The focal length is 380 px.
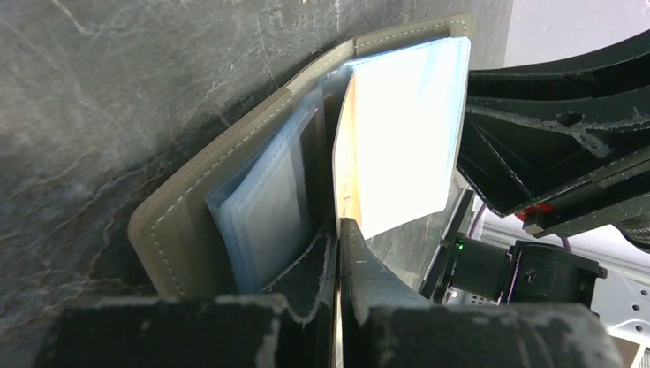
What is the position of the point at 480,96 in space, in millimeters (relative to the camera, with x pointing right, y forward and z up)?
(83, 198, 46)

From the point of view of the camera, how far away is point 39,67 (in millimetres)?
63

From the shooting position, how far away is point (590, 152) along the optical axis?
155 millimetres

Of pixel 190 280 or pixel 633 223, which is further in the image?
pixel 633 223

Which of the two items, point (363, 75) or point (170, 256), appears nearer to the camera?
point (170, 256)

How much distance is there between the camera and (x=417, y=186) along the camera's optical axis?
0.185 meters

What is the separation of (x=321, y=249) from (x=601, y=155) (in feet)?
0.417

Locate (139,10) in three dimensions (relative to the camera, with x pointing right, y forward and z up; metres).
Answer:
(-0.036, 0.074, 0.033)

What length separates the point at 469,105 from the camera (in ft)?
0.592

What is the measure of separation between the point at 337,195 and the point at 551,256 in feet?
1.128

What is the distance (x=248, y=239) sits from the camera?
103mm

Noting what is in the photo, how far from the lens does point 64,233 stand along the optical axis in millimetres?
73

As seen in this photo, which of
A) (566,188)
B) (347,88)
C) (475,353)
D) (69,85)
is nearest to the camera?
(475,353)

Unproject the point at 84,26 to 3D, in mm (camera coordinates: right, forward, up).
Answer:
(-41, 67, 27)

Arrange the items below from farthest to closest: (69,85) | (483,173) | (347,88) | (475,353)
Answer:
(483,173) > (347,88) > (69,85) > (475,353)

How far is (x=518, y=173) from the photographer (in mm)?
186

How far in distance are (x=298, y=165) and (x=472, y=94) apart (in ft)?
0.403

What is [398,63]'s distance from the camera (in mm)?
146

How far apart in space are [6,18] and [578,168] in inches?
7.57

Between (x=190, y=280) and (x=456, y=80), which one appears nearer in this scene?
(x=190, y=280)

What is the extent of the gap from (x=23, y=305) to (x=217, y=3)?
72mm

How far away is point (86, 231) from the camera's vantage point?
0.076 metres

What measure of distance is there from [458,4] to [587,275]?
0.295 m
